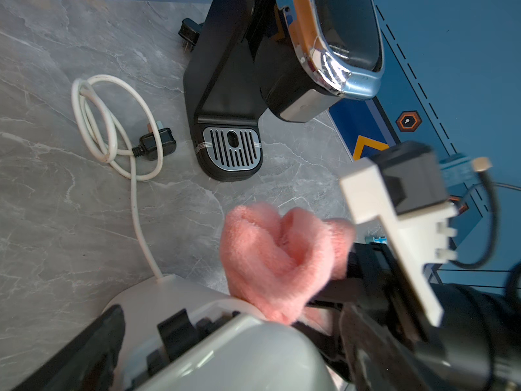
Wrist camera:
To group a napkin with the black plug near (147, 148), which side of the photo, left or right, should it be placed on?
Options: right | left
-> left
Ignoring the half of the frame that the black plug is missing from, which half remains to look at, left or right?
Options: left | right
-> left
